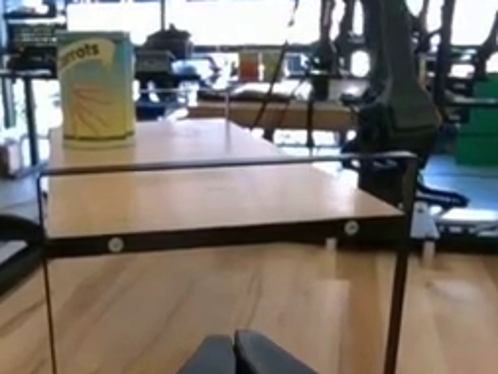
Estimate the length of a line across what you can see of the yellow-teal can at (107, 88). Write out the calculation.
Physical size ≈ 6.0 cm
Opposite edges: (62, 90), (133, 88)
Size in the image = sqrt((133 - 62)^2 + (90 - 88)^2) = 71 px
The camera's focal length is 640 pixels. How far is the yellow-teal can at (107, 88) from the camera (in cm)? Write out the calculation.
Depth = focal length * physical size / size in the image = 640 * 6.0 / 71 = 54.1 cm
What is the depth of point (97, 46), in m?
0.525
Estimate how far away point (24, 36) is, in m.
3.945
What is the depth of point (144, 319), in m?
0.575
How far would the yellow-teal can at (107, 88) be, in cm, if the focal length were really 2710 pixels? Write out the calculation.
Depth = focal length * physical size / size in the image = 2710 * 6.0 / 71 = 229.0 cm
